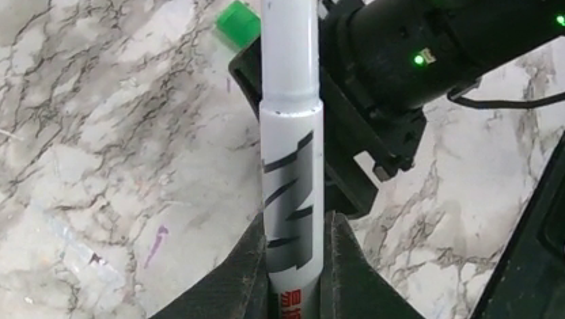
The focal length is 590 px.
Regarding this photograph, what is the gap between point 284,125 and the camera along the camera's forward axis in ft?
0.292

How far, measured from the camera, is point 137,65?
0.392 metres

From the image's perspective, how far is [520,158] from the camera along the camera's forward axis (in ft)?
1.549

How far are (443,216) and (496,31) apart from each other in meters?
0.214

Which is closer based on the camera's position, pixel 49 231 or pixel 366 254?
pixel 49 231

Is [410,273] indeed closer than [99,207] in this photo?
No

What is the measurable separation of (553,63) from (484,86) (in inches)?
3.82

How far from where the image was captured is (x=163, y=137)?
37.8 cm

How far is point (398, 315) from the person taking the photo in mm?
81

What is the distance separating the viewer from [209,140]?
15.26 inches

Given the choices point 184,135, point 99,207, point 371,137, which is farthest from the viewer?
point 184,135

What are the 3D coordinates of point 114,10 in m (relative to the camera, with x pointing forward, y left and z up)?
(0.402, 0.111, 0.100)

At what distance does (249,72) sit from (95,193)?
0.136 m

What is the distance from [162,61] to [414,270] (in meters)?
0.221

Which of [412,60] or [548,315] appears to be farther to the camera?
[548,315]

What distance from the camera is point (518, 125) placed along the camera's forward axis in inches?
19.11

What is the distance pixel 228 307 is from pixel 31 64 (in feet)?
1.064

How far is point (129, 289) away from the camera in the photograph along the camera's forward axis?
13.22 inches

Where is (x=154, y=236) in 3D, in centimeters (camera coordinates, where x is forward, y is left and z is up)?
(35.2, 7.4, -4.5)

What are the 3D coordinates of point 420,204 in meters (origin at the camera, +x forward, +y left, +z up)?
(0.421, -0.101, -0.032)

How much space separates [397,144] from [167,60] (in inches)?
7.21

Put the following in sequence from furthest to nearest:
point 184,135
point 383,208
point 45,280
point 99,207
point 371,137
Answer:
point 383,208
point 184,135
point 99,207
point 45,280
point 371,137

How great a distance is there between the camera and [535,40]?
23.4 cm
